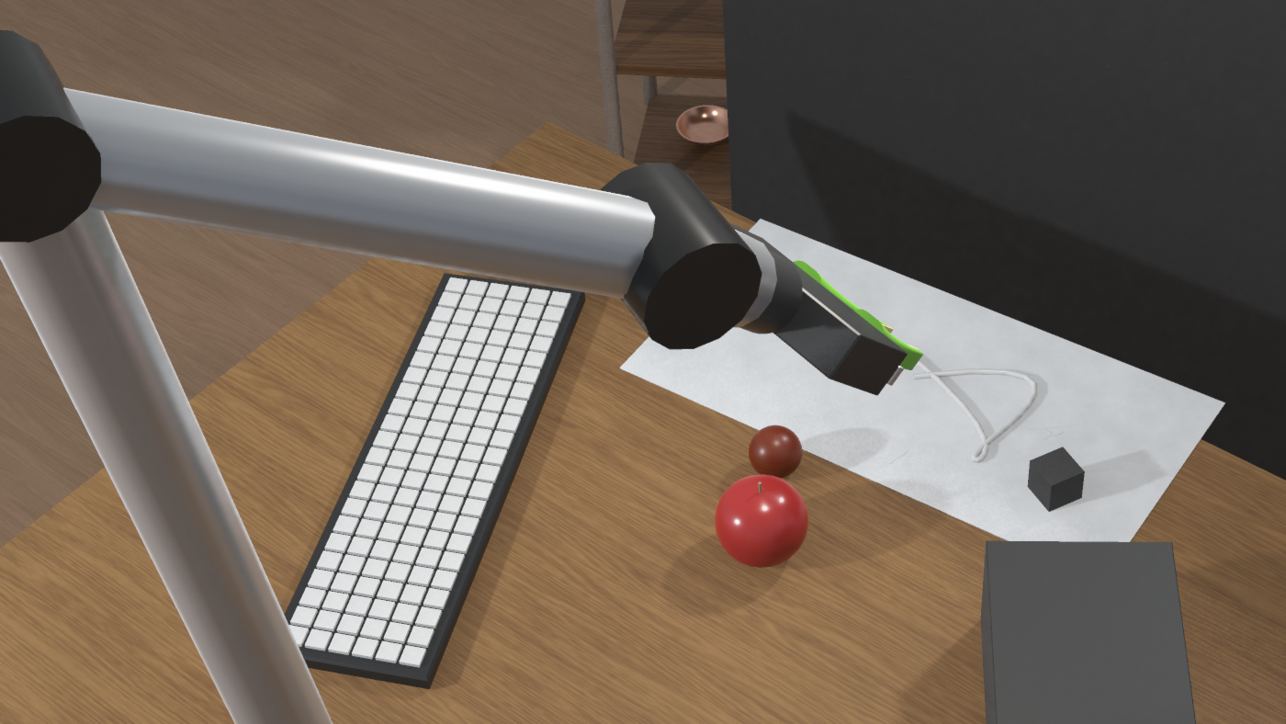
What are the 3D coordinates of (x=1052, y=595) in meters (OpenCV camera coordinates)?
(0.291, 0.166, 1.626)

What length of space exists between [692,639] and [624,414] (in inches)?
9.67

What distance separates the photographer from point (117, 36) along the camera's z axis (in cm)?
344.6

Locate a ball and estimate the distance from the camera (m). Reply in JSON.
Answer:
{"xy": [775, 451], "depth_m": 1.816}

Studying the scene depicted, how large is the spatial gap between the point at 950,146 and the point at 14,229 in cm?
139.8

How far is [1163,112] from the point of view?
2059 mm

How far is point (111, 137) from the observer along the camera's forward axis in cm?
101.8

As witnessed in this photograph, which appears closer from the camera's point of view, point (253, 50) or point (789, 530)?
point (789, 530)

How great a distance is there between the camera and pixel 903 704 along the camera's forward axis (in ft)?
5.513

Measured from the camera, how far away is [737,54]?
240.5 centimetres

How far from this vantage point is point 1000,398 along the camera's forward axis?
189.4 centimetres

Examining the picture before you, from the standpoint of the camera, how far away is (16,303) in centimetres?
303.1

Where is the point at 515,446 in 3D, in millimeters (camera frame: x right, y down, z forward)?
(-104, 70, 1870)

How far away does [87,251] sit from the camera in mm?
1054

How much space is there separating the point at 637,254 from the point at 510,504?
73.5cm

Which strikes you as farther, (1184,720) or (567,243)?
(1184,720)

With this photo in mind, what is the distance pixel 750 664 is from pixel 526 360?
1.200 feet

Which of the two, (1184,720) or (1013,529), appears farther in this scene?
(1013,529)
